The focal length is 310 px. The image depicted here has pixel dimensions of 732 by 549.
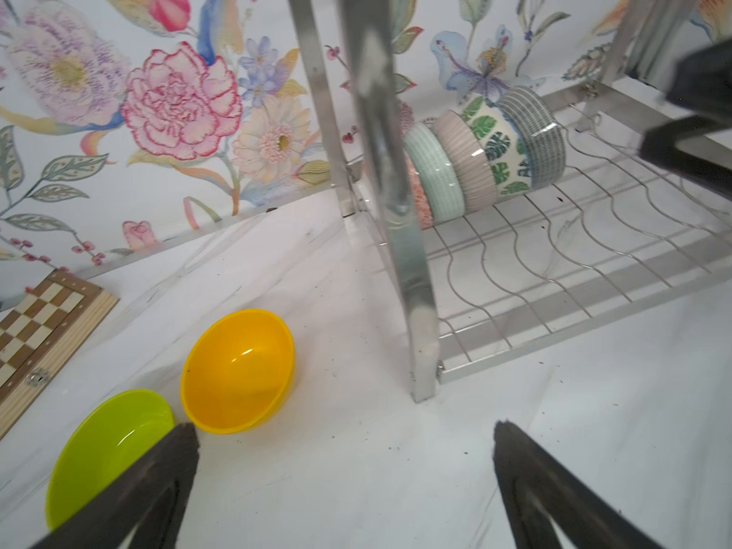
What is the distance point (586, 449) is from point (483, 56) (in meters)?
0.52

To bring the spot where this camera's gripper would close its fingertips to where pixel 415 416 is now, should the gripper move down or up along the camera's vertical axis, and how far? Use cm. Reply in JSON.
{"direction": "down", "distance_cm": 7.6}

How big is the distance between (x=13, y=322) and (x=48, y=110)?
26.9cm

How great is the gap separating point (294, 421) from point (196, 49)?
424 mm

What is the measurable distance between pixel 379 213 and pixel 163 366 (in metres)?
0.34

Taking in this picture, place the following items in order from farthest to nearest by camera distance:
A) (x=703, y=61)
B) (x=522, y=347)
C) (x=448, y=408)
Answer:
1. (x=448, y=408)
2. (x=522, y=347)
3. (x=703, y=61)

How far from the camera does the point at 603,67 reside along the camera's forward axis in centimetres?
42.6

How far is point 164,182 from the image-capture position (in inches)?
17.79

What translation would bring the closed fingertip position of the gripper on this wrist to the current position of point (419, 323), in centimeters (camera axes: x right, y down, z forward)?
(4.0, -2.0, 10.3)

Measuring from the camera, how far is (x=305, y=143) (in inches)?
19.29

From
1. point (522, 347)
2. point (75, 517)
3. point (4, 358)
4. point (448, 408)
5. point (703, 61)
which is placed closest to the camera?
point (75, 517)

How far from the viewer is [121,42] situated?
0.33 meters

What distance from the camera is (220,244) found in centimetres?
46.2

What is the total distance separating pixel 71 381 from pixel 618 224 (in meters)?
0.69

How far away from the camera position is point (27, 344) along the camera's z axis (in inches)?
14.41

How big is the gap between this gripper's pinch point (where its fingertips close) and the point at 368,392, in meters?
0.23

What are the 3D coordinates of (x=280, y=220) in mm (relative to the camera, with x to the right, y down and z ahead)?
(-136, -80, 475)

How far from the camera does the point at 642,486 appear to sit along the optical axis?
253 millimetres

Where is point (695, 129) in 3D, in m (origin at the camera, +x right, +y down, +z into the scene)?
(0.174, -0.072, 0.175)

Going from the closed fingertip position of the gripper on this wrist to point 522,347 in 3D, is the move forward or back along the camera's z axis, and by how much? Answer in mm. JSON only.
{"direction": "forward", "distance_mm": 167}

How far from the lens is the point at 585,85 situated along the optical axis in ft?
1.48

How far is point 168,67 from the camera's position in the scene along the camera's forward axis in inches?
14.28

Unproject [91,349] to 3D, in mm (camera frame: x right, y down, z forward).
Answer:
(-364, 93, 386)

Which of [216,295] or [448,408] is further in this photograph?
[216,295]

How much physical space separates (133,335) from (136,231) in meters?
0.19

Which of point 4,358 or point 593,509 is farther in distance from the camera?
point 4,358

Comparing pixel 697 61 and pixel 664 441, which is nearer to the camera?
pixel 697 61
